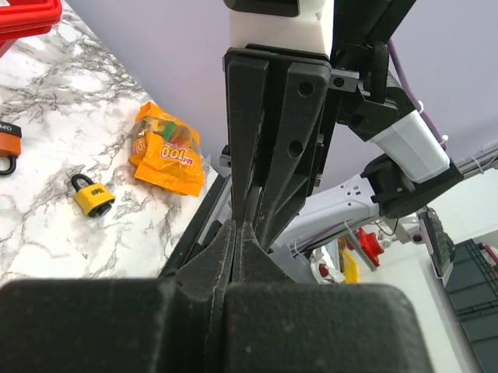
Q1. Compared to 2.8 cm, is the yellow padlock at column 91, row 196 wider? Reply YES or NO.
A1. YES

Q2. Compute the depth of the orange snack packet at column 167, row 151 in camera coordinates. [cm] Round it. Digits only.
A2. 58

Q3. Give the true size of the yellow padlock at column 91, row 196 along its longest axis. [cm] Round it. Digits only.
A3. 7

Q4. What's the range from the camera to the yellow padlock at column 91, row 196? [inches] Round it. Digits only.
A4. 17

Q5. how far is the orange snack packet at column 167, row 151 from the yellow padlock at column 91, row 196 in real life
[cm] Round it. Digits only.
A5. 18

